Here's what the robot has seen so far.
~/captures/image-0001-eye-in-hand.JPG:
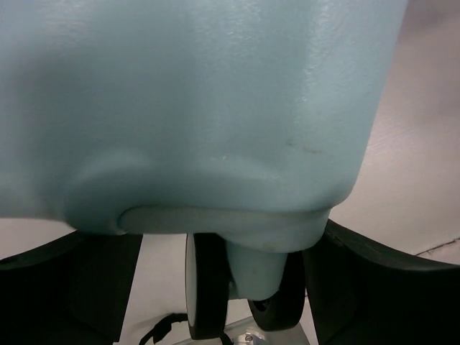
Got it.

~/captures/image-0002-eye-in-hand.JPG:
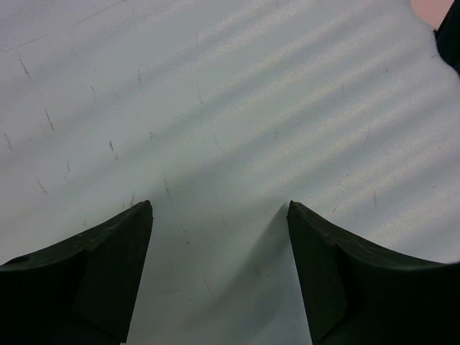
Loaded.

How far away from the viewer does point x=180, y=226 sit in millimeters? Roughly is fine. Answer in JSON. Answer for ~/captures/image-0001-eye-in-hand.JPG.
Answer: {"estimate_mm": 84}
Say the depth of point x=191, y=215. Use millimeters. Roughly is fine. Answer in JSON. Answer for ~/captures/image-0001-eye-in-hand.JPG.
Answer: {"estimate_mm": 81}
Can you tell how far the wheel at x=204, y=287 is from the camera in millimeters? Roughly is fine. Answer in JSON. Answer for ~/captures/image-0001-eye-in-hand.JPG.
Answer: {"estimate_mm": 106}
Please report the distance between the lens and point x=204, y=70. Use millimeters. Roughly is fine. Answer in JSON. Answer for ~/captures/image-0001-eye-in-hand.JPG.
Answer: {"estimate_mm": 63}
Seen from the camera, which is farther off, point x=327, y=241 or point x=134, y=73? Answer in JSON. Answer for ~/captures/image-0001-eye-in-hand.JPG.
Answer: {"estimate": "point x=327, y=241"}
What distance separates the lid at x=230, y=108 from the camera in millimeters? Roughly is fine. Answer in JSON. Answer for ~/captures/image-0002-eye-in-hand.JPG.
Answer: {"estimate_mm": 154}
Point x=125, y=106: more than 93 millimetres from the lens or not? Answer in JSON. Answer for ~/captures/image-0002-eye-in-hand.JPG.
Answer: {"estimate": true}
